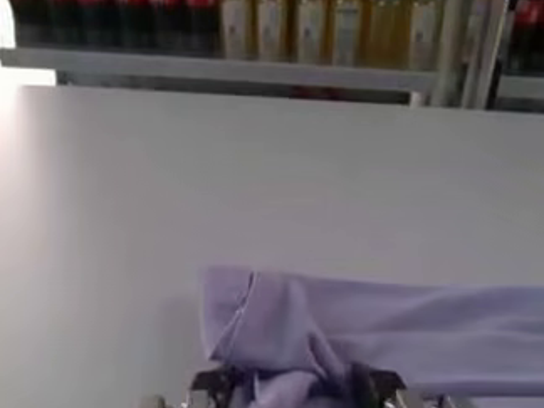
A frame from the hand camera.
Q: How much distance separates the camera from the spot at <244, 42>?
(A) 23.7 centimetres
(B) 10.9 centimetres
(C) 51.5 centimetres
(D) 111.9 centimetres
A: (D)
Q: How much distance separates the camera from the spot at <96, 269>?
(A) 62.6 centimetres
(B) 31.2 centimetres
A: (B)
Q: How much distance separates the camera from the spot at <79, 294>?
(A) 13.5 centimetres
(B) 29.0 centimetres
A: (B)
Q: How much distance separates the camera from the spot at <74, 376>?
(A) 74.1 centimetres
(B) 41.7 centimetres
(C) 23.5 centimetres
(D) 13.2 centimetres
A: (C)
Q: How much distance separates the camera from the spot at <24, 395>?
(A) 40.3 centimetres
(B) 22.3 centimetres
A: (B)
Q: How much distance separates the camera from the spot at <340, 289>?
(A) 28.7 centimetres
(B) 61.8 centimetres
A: (A)
